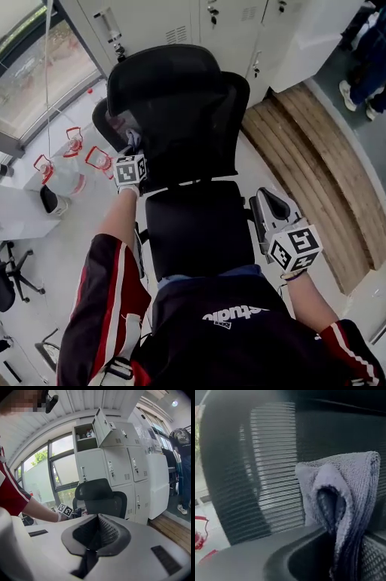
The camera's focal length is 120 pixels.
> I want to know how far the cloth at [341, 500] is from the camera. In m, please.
The camera is 0.085 m from the cloth at [341, 500].
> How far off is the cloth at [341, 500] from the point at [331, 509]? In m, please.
Roughly 0.012 m in a straight line.
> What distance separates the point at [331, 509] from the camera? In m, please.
Close to 0.092 m.
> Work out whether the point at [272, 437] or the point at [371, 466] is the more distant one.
It's the point at [272, 437].
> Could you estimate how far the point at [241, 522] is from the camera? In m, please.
Somewhere near 0.164 m.
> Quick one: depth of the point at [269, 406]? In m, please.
Approximately 0.140 m.
